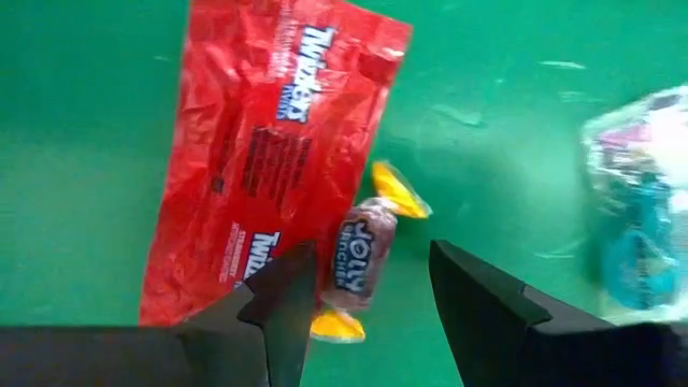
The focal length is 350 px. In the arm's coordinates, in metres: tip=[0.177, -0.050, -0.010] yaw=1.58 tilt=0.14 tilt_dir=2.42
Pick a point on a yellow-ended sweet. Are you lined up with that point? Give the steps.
Yellow-ended sweet: pixel (360, 249)
Spot straight below the gripper: (378, 257)
Offset right in the image ≈ -0.007 m
Offset up in the image ≈ 0.006 m
Image right, in the arm's axes = (cos(yaw), sin(yaw)) = (cos(1.58), sin(1.58)) = (-0.009, 1.000)
Image up, in the arm's axes = (-sin(yaw), cos(yaw)) = (-1.000, -0.009)
Move = offset right * image right + offset up * image up = -0.007 * (-0.009, 1.000) + 0.006 * (-1.000, -0.009) = (-0.006, -0.007) m
Target = tip + move = (0.177, -0.050) + (-0.006, -0.007) = (0.171, -0.057) m
Length of the move = sqrt((-0.006)^2 + (-0.007)^2) = 0.009 m
Lined up (within 0.02 m)? 0.009 < 0.02, so yes
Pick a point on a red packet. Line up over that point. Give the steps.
Red packet: pixel (269, 151)
Spot straight below the gripper: (378, 257)
Offset right in the image ≈ -0.031 m
Offset up in the image ≈ 0.033 m
Image right, in the arm's axes = (cos(yaw), sin(yaw)) = (cos(1.58), sin(1.58)) = (-0.009, 1.000)
Image up, in the arm's axes = (-sin(yaw), cos(yaw)) = (-1.000, -0.009)
Move = offset right * image right + offset up * image up = -0.031 * (-0.009, 1.000) + 0.033 * (-1.000, -0.009) = (-0.033, -0.031) m
Target = tip + move = (0.177, -0.050) + (-0.033, -0.031) = (0.144, -0.081) m
Length of the move = sqrt((-0.033)^2 + (-0.031)^2) = 0.045 m
Lined up before moving (within 0.02 m)? 0.045 >= 0.02, so no
